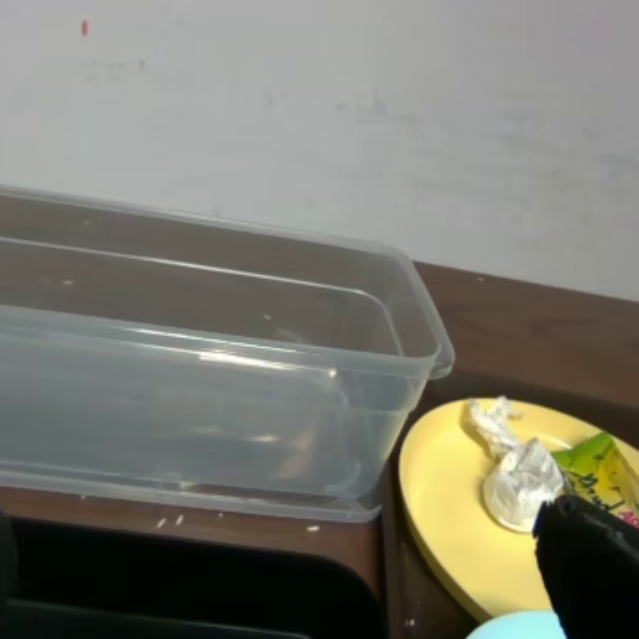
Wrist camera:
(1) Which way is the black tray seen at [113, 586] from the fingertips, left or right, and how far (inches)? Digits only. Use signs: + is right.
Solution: -2.5
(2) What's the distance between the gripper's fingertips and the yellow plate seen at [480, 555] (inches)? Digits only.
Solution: 9.7
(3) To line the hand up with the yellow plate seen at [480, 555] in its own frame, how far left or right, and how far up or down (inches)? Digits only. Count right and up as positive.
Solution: (4.3, -6.6)
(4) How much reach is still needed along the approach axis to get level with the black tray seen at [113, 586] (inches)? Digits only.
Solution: 3.8
